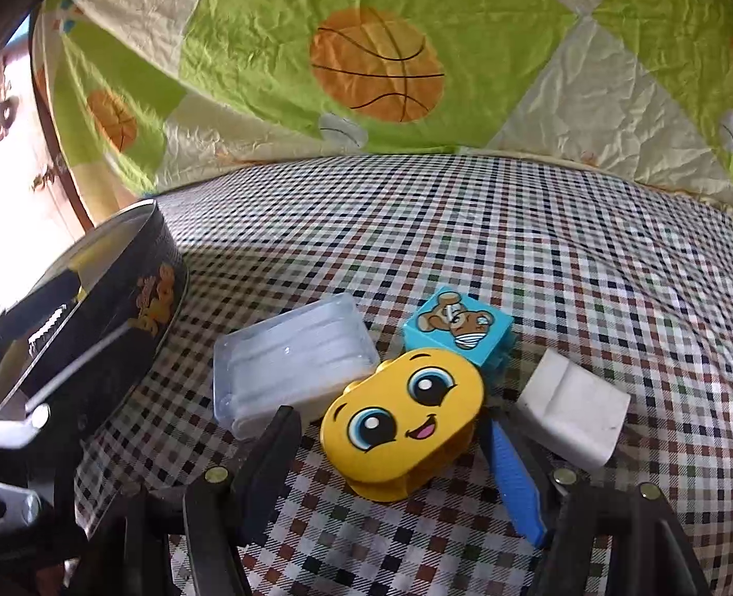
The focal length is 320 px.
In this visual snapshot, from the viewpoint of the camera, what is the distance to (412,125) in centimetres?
35.2

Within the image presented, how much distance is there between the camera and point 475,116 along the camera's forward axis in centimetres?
31.7

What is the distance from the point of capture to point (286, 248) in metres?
0.26

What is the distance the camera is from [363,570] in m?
0.09

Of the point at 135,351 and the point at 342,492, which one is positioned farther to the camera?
the point at 135,351

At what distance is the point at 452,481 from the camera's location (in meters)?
0.11

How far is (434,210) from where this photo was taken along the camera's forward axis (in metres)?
0.27

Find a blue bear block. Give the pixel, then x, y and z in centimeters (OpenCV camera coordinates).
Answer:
(457, 326), at (3.8, 1.1, 12.8)

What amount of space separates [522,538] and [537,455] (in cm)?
4.6

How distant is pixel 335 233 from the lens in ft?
0.86

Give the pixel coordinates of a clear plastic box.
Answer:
(289, 364)

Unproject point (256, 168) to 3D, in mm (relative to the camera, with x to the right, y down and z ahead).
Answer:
(-175, -207, 456)

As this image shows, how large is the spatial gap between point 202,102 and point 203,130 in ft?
0.17

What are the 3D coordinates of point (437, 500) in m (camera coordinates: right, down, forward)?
(0.026, 0.077, 0.102)

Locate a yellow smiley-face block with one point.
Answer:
(403, 427)

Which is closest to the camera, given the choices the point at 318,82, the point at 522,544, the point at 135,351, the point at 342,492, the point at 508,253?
the point at 522,544

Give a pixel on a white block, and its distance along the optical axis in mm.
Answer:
(574, 406), 100 mm

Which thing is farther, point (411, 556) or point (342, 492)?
point (342, 492)

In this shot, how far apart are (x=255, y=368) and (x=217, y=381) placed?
0.02 metres

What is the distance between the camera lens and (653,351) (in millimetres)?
127

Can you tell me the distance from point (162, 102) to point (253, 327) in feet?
1.68
